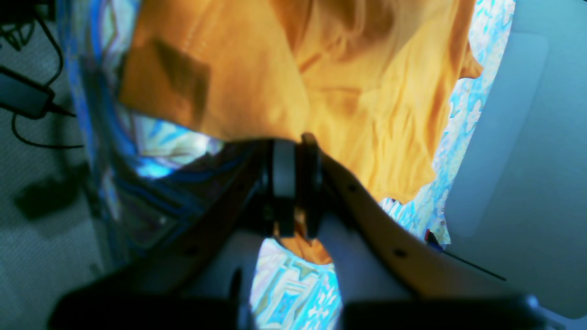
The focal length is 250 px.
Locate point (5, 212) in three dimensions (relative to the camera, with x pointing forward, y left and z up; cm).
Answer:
(59.8, 69.8, -11.4)

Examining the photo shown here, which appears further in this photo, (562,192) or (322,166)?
(562,192)

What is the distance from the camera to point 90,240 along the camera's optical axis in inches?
29.78

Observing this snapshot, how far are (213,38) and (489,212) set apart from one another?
85.4 cm

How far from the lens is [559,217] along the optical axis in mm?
610

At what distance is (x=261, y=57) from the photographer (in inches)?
3.84

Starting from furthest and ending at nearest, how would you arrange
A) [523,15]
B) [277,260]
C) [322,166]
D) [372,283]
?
1. [523,15]
2. [277,260]
3. [322,166]
4. [372,283]

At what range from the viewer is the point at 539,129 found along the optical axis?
1.944ft

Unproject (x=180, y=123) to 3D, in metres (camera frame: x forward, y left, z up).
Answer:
(0.094, 0.042, 0.016)

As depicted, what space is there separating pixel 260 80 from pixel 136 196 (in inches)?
2.72

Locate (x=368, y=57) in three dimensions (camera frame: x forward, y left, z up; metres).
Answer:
(0.151, -0.046, 0.065)

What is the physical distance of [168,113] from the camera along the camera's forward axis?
9.1cm

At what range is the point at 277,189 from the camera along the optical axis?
0.315 ft

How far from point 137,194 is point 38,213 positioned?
81.8 cm

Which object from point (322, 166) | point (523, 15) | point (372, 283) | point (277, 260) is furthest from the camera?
point (523, 15)

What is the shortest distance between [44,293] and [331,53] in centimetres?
102.8

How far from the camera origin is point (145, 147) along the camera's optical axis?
96 mm

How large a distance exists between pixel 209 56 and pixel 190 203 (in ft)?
0.204

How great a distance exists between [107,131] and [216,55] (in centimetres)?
5.0

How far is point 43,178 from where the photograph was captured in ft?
2.076

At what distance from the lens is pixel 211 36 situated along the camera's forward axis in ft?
0.278

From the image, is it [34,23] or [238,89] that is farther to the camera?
[34,23]

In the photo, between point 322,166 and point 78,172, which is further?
point 78,172
